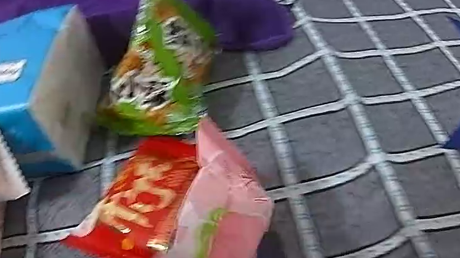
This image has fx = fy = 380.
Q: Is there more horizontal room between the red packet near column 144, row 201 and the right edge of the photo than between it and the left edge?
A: yes
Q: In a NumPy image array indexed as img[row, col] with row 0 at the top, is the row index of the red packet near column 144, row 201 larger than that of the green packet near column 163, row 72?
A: yes
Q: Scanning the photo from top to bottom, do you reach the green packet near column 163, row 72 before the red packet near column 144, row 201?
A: yes
